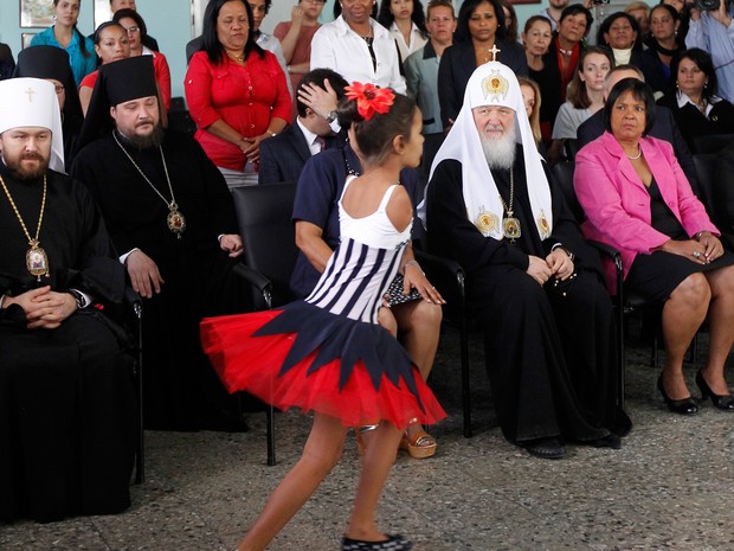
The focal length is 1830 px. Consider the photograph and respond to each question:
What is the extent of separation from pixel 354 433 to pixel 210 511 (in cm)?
142

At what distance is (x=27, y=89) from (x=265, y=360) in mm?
2069

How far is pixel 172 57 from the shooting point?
45.2 ft

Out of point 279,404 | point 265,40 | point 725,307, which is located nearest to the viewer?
point 279,404

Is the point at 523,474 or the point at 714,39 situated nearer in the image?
the point at 523,474

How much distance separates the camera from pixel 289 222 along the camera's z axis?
300 inches

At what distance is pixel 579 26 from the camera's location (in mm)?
11800

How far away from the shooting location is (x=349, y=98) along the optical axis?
5.23 m

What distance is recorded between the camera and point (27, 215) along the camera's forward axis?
6.78m

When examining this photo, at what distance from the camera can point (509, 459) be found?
6.82 meters

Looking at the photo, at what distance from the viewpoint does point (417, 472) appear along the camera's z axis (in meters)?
6.58

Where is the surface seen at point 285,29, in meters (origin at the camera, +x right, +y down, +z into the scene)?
(-0.51, -1.54, 11.46)

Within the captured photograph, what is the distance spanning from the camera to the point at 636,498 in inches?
241

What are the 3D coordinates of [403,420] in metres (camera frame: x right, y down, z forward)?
(0.10, 0.39, 4.94)

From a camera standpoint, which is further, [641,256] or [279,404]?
[641,256]

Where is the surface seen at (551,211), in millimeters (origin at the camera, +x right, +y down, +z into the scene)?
(787, -273, 7824)

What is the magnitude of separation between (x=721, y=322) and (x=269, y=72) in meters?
2.89

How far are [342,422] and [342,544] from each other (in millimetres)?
523

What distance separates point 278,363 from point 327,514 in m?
1.01

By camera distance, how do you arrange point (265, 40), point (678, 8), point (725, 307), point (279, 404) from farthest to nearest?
point (678, 8)
point (265, 40)
point (725, 307)
point (279, 404)

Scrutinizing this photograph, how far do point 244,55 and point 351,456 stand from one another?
3.18 meters

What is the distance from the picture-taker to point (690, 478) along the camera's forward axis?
643 cm

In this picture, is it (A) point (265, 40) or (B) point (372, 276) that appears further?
(A) point (265, 40)
